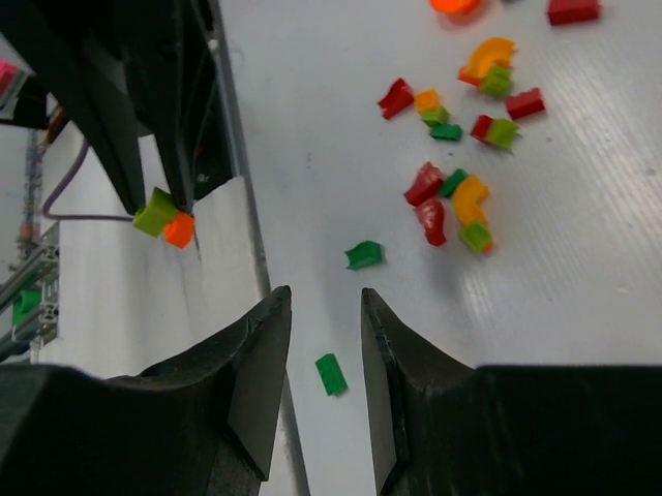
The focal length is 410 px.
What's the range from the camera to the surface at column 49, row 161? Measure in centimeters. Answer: 89.1 centimeters.
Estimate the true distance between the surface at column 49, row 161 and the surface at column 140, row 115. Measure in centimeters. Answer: 92.0 centimeters.
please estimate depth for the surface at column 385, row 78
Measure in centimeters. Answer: 37.6 centimeters.
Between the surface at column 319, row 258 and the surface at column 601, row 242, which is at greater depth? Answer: The surface at column 319, row 258.
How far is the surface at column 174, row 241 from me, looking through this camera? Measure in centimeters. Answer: 18.8 centimeters.
